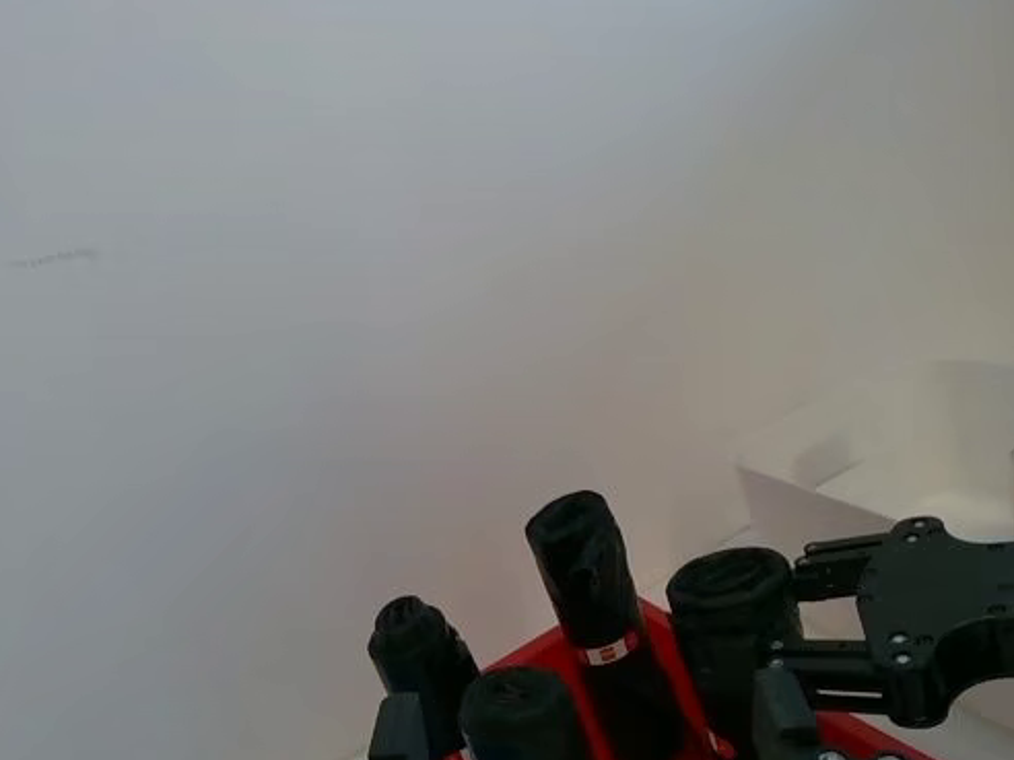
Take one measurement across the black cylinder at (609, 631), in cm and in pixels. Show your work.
Physical span: about 3.9 cm
Edge pixels: (571, 646), (641, 620)
Apparent span = sqrt((641 - 571)^2 + (646 - 620)^2) = 75 px
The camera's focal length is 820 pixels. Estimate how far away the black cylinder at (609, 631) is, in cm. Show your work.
Distance from the camera = focal length * physical span / apparent span = 820 * 3.9 / 75 = 42.6 cm
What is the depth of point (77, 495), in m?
0.44
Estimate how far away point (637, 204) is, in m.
0.58
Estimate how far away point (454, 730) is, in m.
0.37
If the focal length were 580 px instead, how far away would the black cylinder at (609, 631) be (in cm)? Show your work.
Distance from the camera = focal length * physical span / apparent span = 580 * 3.9 / 75 = 30.2 cm
